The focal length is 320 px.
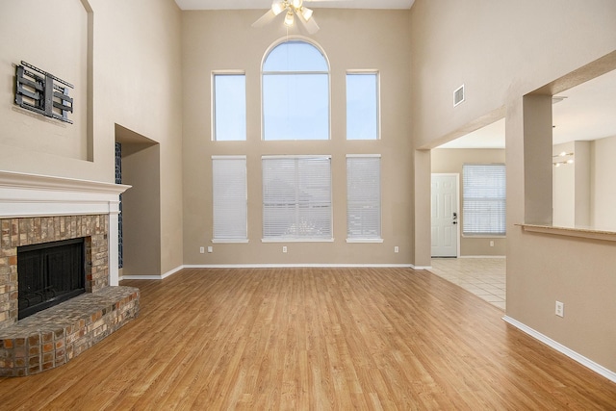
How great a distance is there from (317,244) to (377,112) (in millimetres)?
3112

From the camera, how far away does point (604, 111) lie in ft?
17.0

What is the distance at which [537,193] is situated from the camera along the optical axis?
323 centimetres

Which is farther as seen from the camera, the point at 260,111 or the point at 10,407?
the point at 260,111

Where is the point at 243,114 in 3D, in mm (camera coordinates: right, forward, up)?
(-1386, 6770, 1951)

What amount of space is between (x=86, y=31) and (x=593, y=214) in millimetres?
10416

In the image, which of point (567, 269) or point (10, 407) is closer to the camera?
point (10, 407)

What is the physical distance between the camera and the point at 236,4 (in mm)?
6434

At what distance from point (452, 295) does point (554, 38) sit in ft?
10.8

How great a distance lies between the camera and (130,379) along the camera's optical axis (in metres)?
2.36

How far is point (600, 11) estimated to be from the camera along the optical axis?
2.30 m

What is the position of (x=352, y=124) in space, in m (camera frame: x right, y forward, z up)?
(0.96, 6.78, 1.73)

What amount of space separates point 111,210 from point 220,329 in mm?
2215

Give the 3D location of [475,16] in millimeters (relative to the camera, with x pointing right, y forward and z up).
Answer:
(2130, 4023, 2392)

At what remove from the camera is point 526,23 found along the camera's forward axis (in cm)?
306

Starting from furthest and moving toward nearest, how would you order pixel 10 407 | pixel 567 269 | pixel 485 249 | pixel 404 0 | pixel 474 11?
1. pixel 485 249
2. pixel 404 0
3. pixel 474 11
4. pixel 567 269
5. pixel 10 407

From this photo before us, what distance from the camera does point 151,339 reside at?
10.1 feet

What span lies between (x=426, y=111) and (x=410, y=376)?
4.78 meters

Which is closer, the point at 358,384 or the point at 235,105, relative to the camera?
the point at 358,384

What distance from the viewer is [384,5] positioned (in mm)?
6523

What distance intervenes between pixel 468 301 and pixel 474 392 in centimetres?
228

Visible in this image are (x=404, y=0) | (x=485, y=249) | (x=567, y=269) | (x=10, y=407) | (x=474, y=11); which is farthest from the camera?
(x=485, y=249)

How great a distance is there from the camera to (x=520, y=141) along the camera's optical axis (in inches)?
129
